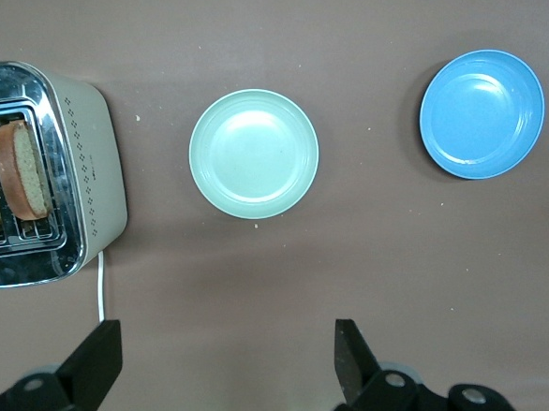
Input: Would swinging the camera left bring the toaster closer to the middle of the image?
Output: Yes
Input: If the toaster were knocked straight sideways toward the closer of the photo's left and right edges, which edge would it head for, right or left?
Output: Left
